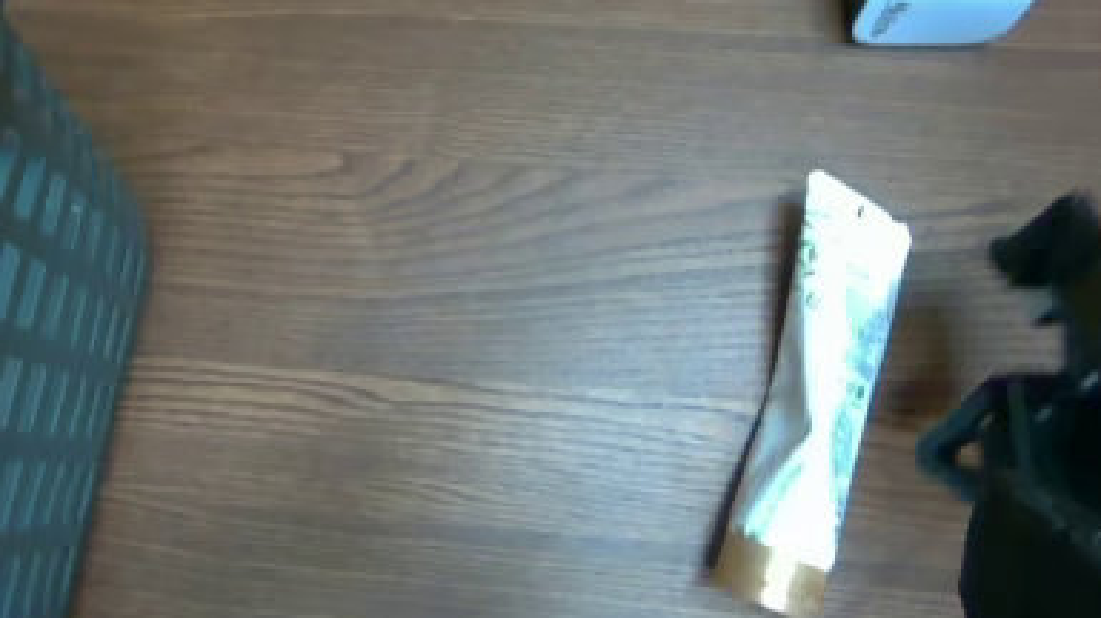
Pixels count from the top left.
Does a 70mm opening suffice to grasp the tube across its width? Reply YES or NO. -> YES
The tube: how long? Measure in millimeters. -> Around 212mm
